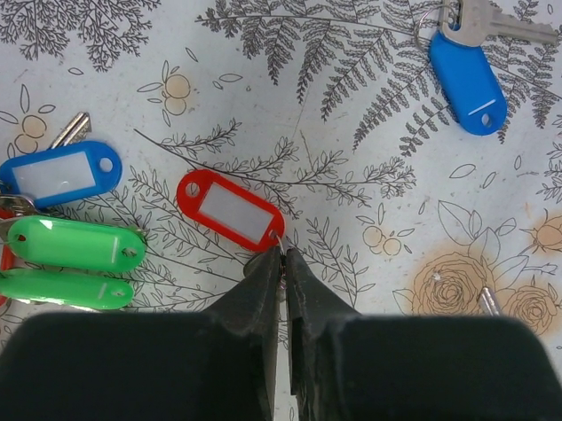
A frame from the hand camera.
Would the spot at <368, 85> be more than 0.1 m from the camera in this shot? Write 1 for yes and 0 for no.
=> 1
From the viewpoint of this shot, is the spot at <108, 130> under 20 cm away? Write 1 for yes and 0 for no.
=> 1
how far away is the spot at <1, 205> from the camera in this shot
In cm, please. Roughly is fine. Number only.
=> 14
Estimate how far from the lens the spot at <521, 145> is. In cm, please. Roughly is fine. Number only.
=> 15
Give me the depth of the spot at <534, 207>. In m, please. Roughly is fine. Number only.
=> 0.16
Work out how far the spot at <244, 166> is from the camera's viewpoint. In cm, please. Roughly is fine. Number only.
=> 15
